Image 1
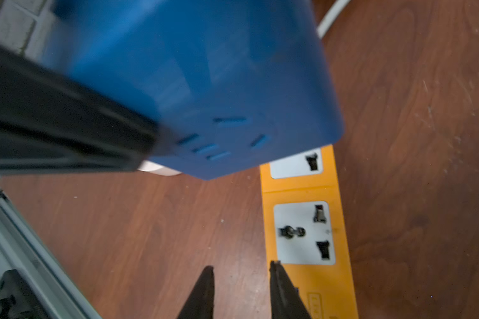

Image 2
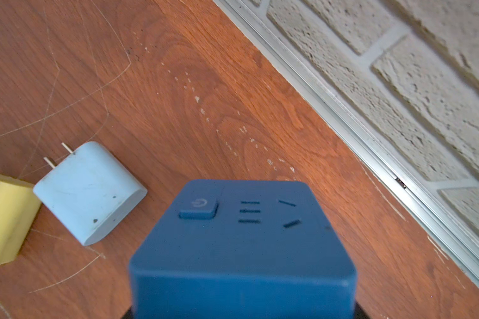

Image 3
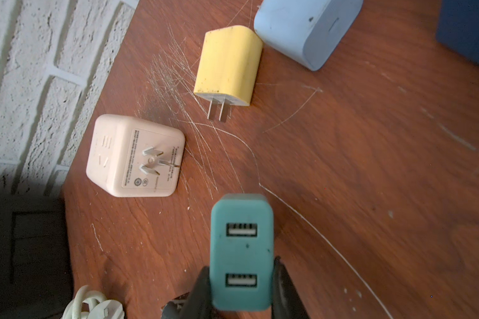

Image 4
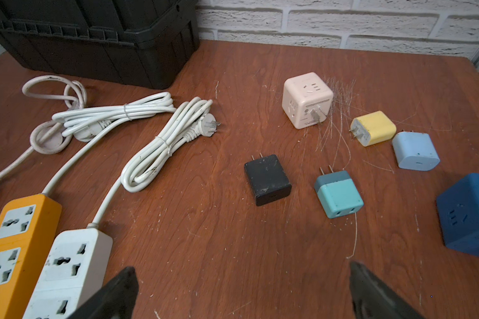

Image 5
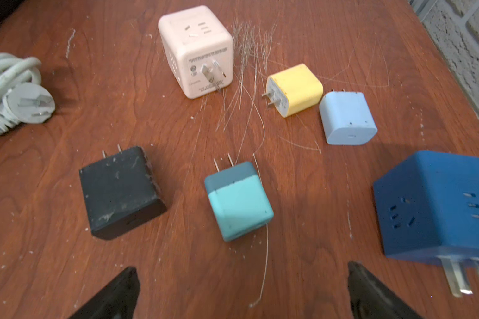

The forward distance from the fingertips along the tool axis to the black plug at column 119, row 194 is 59 mm.
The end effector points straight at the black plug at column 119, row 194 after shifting 89 mm to the left and 0 mm up.
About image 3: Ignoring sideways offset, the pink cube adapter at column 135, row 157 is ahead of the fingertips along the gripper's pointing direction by 79 mm.
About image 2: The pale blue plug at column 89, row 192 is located 104 mm from the end effector's fingertips.
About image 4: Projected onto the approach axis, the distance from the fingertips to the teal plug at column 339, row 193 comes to 150 mm.
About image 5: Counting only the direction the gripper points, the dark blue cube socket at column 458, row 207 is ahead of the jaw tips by 39 mm.
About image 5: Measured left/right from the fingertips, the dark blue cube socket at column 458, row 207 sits 125 mm to the right.
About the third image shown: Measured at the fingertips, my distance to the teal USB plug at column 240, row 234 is 27 mm.
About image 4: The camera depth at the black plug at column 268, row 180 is 265 mm.
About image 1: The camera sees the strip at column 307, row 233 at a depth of 125 mm.
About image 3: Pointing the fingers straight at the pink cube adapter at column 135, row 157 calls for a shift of 84 mm to the left and 18 mm up.
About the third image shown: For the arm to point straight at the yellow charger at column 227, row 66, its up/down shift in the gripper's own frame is 76 mm up.
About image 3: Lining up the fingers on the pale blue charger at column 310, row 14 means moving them 30 mm to the right and 100 mm up.
